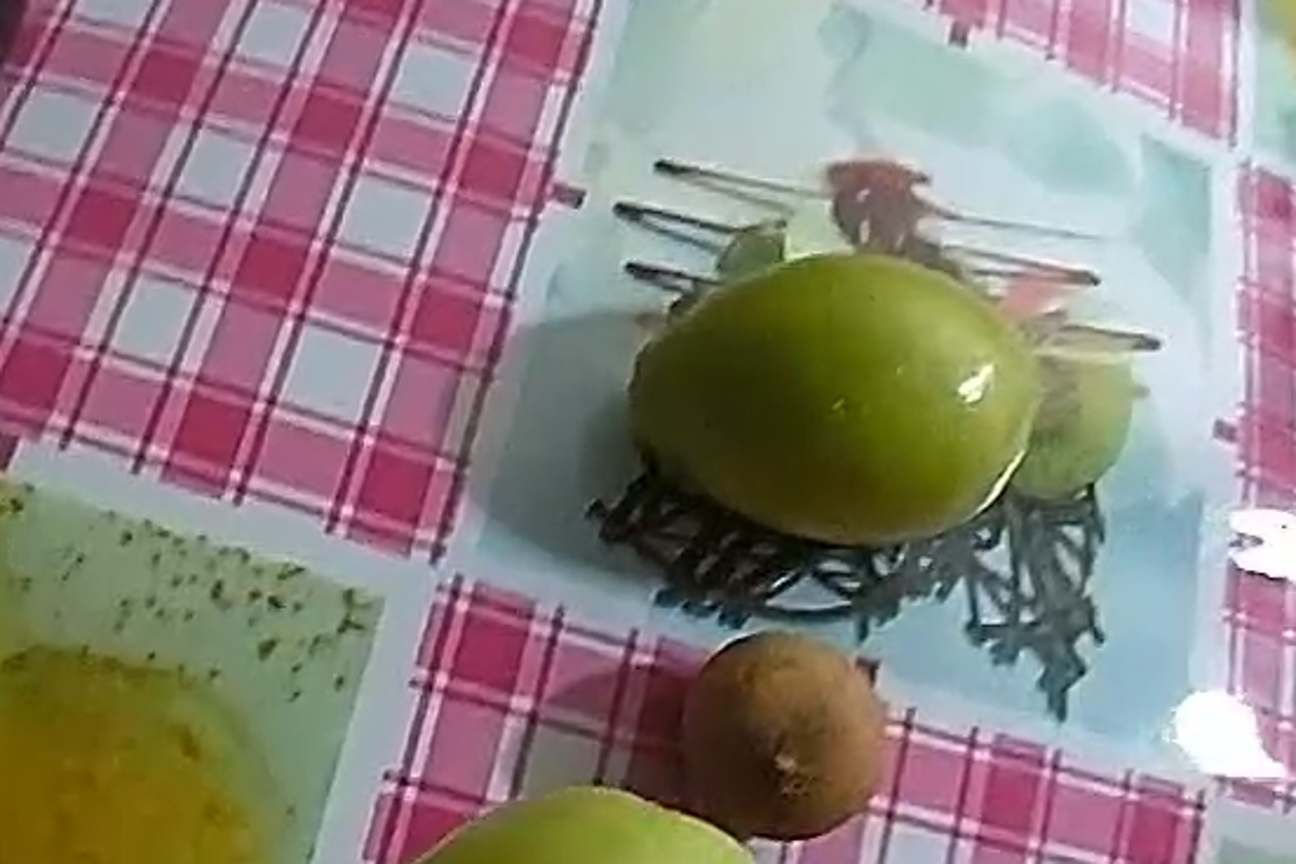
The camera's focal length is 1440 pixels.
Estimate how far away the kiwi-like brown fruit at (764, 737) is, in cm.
18.2
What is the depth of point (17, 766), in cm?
17.3
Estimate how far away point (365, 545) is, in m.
0.191
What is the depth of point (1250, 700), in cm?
20.9
